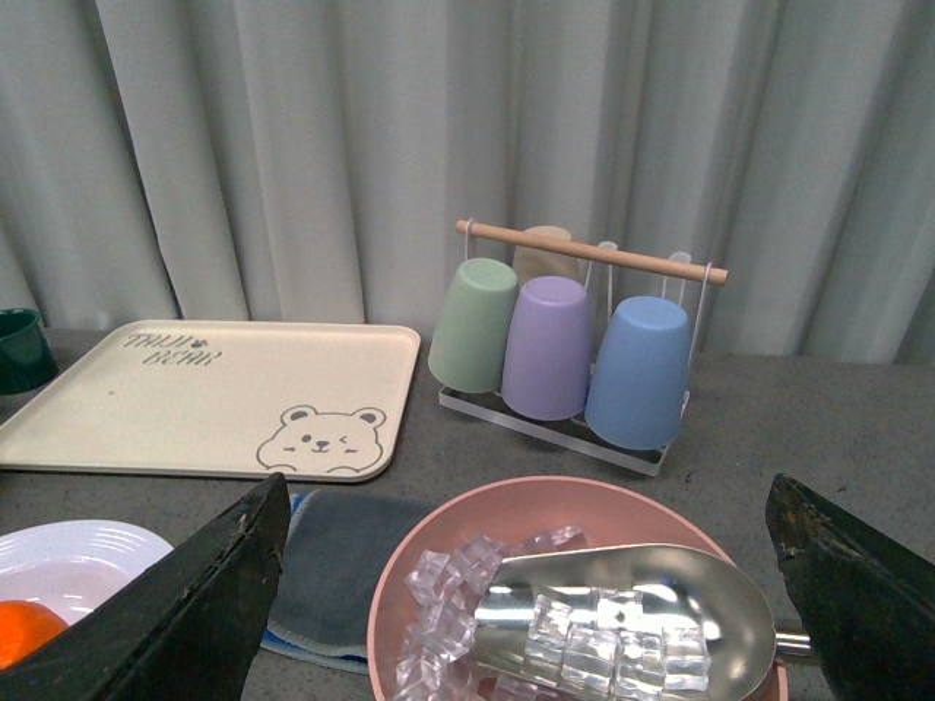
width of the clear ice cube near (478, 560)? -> 1.1 in wide.
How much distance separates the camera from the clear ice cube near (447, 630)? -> Depth: 12.3 in.
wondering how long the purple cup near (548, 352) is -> Somewhere around 4.8 in.
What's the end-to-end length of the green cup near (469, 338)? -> About 4.7 in, I think.
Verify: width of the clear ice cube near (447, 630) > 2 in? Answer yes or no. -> no
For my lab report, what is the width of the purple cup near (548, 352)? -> Something like 2.8 in.
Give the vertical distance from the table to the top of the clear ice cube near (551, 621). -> It reaches 3.5 in.
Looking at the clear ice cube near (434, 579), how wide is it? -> I'd put it at 1.1 in.
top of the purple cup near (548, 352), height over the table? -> Its top is 6.4 in up.
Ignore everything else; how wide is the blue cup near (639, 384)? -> 2.7 in
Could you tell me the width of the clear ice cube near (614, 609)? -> About 0.9 in.
